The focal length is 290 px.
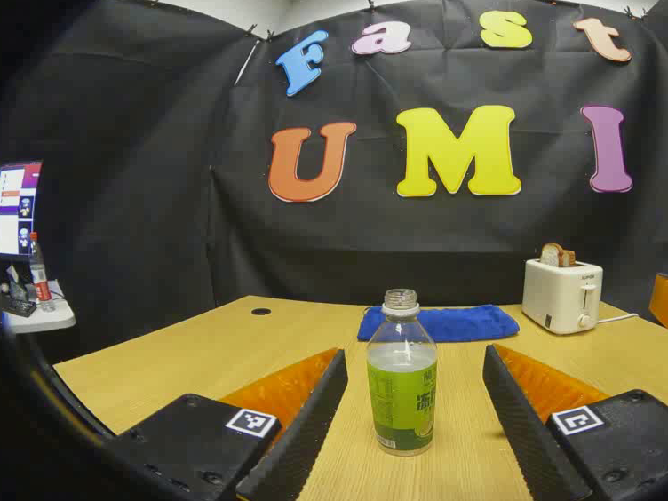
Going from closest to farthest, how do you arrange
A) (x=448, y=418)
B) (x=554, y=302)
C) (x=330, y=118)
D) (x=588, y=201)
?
(x=448, y=418) < (x=554, y=302) < (x=588, y=201) < (x=330, y=118)

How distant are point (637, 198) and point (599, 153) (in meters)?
0.206

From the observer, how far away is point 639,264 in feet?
1.442

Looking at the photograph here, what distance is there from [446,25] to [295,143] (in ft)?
2.432

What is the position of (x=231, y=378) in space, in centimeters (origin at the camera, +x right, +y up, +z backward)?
(-17.8, -22.6, -39.1)

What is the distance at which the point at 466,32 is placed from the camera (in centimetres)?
61.8

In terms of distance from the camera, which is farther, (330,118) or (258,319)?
(330,118)

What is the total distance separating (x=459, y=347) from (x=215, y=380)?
1.418 ft

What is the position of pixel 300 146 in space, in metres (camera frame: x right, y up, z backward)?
(-0.125, 0.376, -0.866)

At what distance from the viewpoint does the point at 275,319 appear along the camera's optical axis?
68.0 centimetres

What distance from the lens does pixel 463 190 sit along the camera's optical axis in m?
0.671

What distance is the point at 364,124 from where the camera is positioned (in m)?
0.782

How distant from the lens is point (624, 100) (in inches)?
15.80

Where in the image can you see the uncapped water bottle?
(401, 376)

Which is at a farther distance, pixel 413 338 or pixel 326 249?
pixel 326 249

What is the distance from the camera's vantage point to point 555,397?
7.3 cm

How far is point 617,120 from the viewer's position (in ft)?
1.401

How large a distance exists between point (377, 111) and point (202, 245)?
0.776 m
